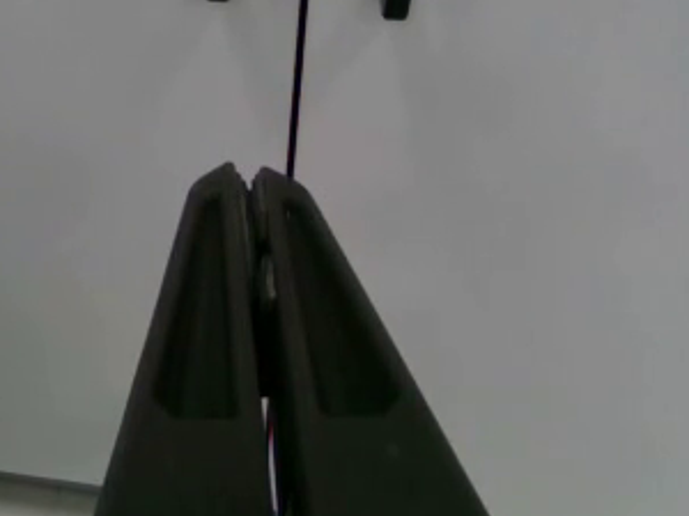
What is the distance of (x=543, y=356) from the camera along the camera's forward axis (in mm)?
510

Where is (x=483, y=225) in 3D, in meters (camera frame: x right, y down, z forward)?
(0.074, -0.018, 0.437)

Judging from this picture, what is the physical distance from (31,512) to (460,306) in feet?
1.594

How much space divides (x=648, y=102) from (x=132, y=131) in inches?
10.04

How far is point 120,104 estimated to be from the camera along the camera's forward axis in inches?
15.18

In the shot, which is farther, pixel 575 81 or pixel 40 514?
pixel 40 514

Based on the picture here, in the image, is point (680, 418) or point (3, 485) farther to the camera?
point (3, 485)

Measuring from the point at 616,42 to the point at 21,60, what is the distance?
28.6 cm

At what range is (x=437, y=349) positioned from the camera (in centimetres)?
50.8

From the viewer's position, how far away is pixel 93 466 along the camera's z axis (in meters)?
0.623

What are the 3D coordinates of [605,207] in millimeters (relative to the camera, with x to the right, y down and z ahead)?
(133, -27, 428)

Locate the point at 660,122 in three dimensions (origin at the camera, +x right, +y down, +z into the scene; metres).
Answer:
(0.147, -0.065, 0.393)

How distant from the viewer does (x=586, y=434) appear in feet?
1.850

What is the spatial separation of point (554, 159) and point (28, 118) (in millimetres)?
277

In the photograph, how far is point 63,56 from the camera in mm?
366

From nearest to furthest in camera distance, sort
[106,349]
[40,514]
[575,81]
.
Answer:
[575,81] < [106,349] < [40,514]

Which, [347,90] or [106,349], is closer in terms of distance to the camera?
[347,90]

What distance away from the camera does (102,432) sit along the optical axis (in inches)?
23.19

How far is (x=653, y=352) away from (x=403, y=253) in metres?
0.170

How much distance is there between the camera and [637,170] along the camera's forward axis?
412 mm

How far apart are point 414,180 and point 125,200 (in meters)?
0.165

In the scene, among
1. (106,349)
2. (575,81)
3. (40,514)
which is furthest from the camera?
(40,514)

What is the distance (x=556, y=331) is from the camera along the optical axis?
494mm
